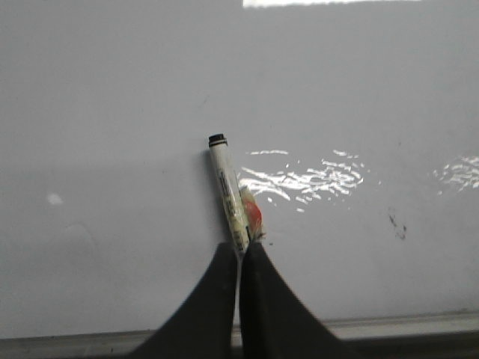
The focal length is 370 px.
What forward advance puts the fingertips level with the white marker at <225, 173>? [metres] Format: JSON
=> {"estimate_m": 0.176}
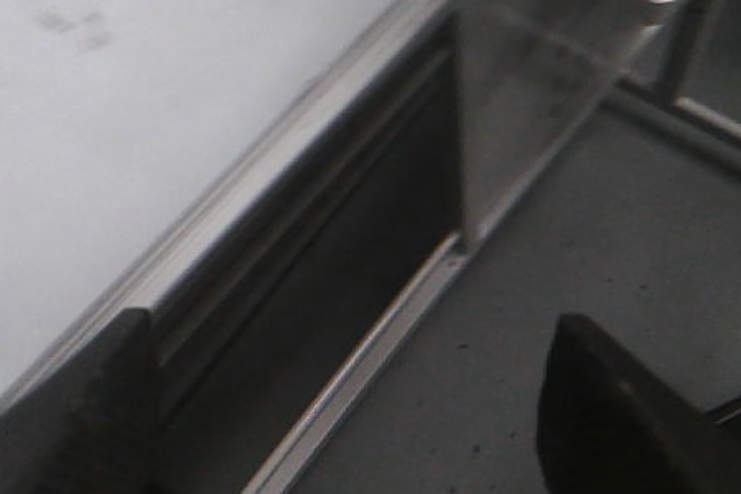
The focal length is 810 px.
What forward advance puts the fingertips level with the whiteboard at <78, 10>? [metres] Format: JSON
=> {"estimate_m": 0.184}
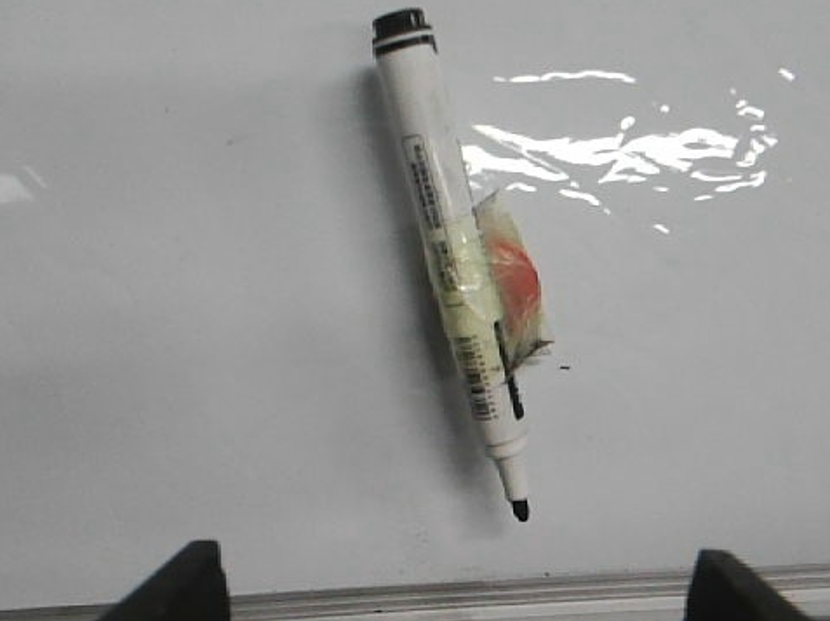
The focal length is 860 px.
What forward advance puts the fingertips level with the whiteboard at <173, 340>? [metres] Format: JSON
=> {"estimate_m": 0.131}
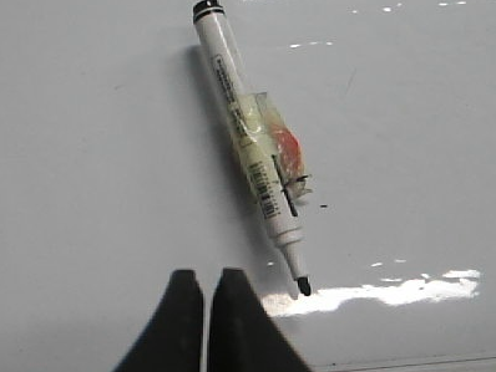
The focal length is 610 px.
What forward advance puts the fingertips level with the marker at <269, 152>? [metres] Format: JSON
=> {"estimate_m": 0.142}
